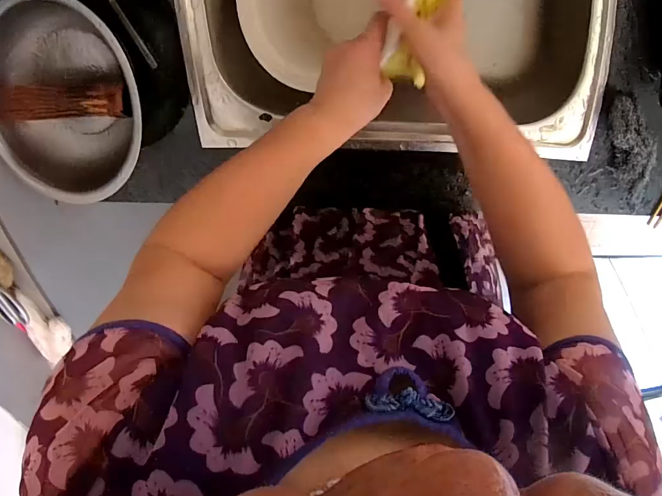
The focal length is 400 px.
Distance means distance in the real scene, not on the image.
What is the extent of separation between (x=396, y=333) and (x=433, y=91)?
0.697 feet

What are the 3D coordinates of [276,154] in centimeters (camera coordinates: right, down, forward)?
(-4.9, -8.6, 36.1)

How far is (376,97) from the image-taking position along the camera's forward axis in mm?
358

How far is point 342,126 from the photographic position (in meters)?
0.362

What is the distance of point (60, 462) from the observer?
138 mm

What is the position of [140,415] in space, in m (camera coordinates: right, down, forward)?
(-0.095, 0.089, 0.178)

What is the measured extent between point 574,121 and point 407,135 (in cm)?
22.4

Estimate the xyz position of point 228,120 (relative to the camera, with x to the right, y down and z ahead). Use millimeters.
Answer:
(-125, -157, 464)

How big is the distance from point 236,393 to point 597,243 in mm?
1643

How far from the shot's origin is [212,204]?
347mm

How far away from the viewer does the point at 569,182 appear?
18.99 inches

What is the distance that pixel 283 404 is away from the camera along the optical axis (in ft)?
0.689

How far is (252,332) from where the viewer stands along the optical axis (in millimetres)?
247

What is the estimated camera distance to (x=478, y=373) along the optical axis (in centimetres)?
22.3

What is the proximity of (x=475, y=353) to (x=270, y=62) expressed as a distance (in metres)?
0.384

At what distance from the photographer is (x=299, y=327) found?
9.94 inches
